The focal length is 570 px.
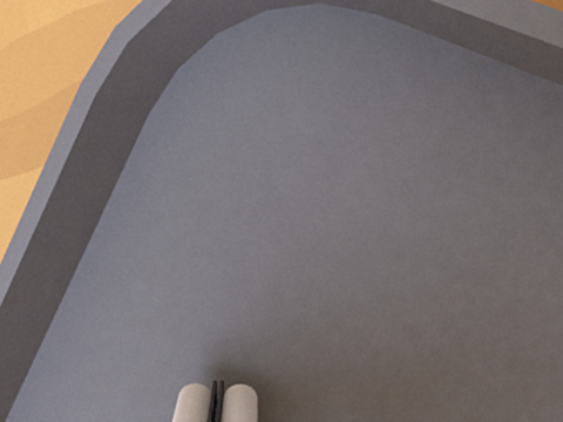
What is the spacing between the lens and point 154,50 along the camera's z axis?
0.157 metres

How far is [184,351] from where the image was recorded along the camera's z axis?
0.164m

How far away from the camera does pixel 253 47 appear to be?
0.531 ft

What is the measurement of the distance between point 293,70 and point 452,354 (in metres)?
0.084

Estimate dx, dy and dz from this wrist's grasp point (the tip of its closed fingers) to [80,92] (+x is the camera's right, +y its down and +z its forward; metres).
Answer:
(-0.038, -0.087, 0.000)

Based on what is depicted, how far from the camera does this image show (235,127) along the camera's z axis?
16.3 centimetres

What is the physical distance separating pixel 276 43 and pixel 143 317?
0.291 ft

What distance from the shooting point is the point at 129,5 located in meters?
0.183

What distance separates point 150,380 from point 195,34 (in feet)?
0.332

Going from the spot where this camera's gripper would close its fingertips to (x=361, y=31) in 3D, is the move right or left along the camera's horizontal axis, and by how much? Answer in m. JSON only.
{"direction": "right", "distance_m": 0.038}

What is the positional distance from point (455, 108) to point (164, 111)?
0.084 metres

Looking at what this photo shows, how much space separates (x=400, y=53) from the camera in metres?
0.147

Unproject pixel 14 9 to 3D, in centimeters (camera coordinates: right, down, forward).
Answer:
(-9.5, -7.2, 20.1)

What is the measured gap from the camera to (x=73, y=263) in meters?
0.178

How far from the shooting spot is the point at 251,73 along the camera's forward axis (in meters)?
0.162

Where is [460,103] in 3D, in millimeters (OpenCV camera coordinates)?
(43, -26, 141)

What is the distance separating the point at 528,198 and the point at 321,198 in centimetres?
4.9

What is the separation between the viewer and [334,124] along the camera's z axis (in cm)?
15.2

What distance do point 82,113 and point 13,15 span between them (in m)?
0.078

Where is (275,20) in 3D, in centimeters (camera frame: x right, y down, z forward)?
(-0.2, -5.3, 16.0)
